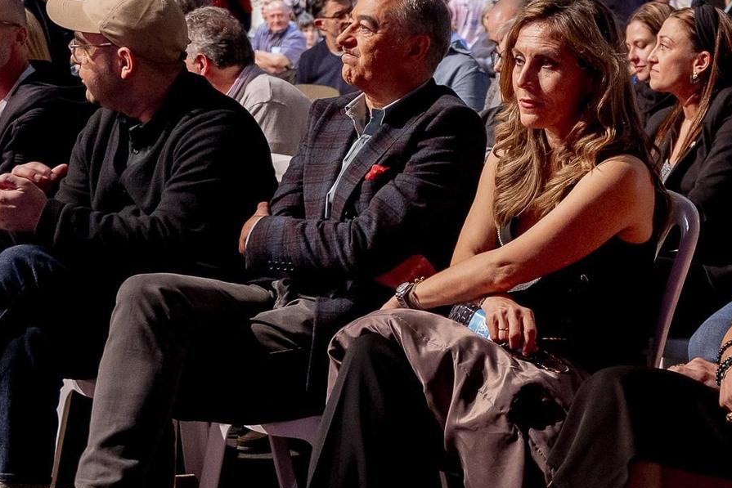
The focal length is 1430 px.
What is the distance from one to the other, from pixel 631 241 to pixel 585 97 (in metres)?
0.28

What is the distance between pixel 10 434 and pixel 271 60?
168 inches

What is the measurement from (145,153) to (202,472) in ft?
2.23

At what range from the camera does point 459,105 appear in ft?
9.52

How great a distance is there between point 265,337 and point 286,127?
1.69 m

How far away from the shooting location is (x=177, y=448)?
10.2ft

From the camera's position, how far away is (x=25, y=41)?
12.1 ft

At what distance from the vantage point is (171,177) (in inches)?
119

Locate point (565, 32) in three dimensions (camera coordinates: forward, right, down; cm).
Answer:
(253, 36, -38)

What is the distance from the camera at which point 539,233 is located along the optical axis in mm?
2417

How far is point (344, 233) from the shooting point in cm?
280

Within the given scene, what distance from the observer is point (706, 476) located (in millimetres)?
2051

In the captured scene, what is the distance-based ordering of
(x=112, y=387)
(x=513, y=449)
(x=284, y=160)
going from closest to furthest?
(x=513, y=449) < (x=112, y=387) < (x=284, y=160)

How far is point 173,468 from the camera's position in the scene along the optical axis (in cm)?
278

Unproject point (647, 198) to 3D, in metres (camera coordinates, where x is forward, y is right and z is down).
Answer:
(2.46, 0.49, -0.08)

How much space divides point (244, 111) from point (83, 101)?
568 millimetres

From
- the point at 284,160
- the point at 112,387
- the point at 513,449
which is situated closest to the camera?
the point at 513,449

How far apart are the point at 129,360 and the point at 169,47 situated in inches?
29.7

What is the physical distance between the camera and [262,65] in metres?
7.08

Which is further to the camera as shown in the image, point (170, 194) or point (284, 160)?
point (284, 160)

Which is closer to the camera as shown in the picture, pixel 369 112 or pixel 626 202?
pixel 626 202

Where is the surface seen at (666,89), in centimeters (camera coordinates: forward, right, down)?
(361, 77, -40)
